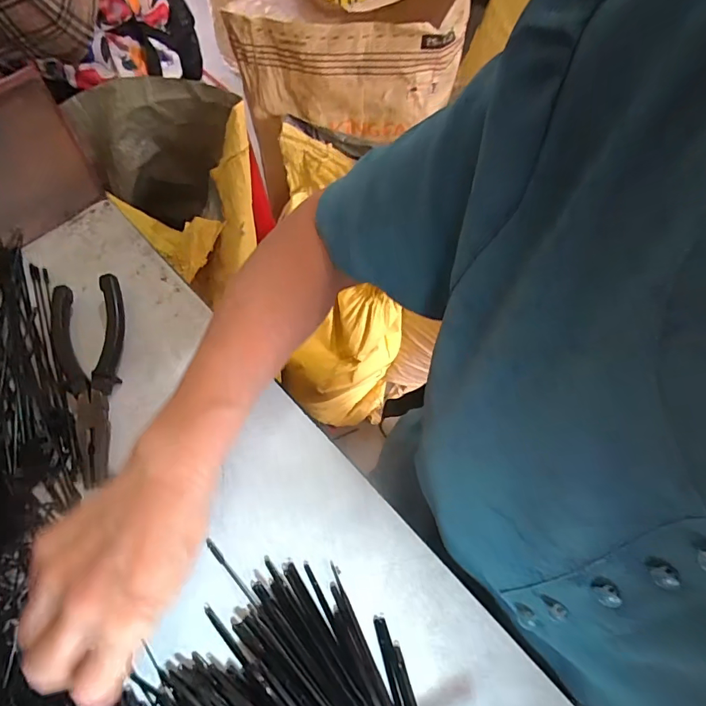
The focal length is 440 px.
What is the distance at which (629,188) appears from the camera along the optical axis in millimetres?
173

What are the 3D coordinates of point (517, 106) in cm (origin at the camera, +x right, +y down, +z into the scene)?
(6.1, -9.4, 18.6)

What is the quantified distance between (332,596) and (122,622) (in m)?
0.140

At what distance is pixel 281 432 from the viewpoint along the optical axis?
32.4 cm

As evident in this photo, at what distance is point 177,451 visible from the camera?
220mm

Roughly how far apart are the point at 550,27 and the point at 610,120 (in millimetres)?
40

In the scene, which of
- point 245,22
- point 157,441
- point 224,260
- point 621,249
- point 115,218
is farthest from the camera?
point 245,22

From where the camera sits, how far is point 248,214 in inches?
22.48

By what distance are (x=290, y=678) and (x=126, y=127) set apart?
2.144 ft

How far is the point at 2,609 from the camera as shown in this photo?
0.248 meters

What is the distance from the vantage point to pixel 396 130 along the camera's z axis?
2.802ft

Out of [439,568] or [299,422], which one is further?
[299,422]

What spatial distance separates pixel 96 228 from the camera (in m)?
0.417

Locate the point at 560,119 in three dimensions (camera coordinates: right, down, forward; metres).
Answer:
(0.077, -0.087, 0.184)

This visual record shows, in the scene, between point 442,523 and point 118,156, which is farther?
point 118,156

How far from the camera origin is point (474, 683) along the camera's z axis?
25.8 cm

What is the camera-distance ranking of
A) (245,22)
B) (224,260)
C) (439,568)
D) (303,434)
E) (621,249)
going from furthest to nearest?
(245,22), (224,260), (303,434), (439,568), (621,249)

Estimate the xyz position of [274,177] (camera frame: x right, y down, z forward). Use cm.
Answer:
(-18.4, -38.9, 101.5)

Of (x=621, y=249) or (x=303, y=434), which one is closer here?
(x=621, y=249)

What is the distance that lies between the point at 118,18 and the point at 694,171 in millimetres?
819

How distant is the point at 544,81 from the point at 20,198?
16.95 inches

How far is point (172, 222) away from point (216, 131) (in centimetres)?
17.8

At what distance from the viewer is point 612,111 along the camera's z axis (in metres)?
0.176
